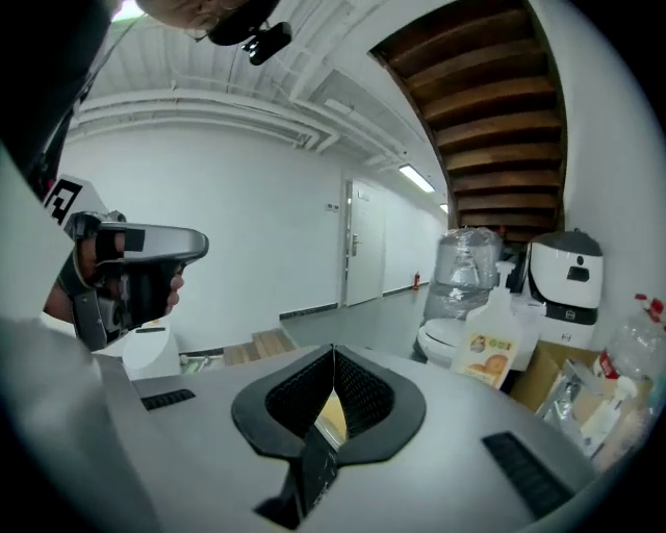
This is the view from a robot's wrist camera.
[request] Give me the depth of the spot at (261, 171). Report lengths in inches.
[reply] 59.0
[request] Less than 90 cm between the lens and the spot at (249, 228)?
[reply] No.
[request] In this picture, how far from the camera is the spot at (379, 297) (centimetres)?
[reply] 287.9
